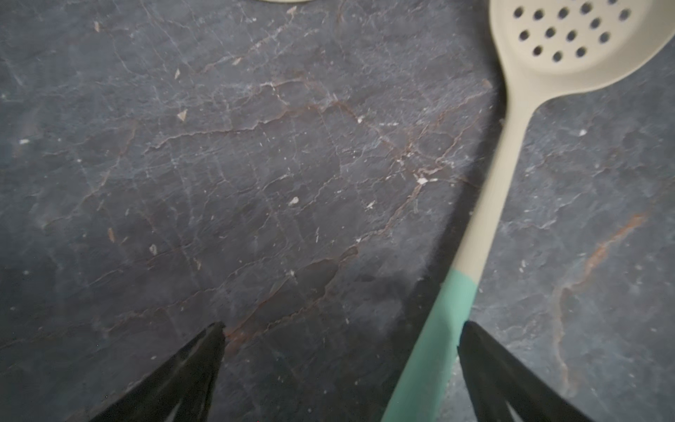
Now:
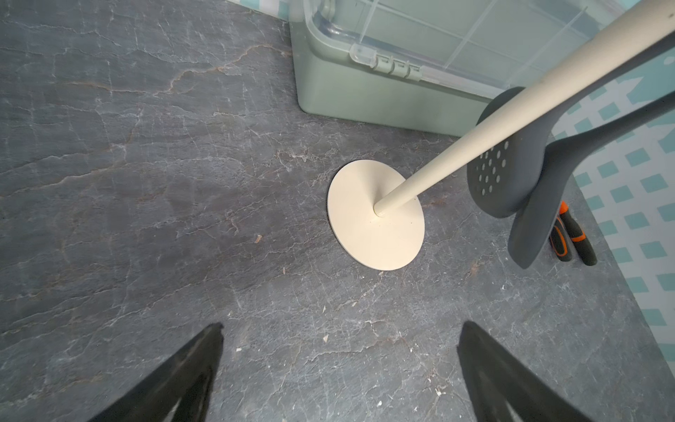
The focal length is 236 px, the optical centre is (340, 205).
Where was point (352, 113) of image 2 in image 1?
out of view
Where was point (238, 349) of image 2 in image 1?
[24, 141]
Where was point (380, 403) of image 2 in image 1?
[295, 200]
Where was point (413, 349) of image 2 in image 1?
[365, 118]
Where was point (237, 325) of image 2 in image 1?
[17, 109]
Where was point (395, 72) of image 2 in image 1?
out of view
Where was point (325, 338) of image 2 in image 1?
[181, 114]
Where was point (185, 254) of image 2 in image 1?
out of view
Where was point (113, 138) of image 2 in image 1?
out of view
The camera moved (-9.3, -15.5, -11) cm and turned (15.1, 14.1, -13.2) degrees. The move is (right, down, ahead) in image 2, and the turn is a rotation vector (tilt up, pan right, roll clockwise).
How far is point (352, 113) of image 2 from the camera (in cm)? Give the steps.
Match in image 1: out of view, so can't triangulate
Depth by eye ~ 31.7 cm
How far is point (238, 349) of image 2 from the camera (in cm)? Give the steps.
Match in image 1: (24, 141)
Lens distortion: small, but non-square pixels can throw off triangulation
Depth by eye ~ 19.7 cm
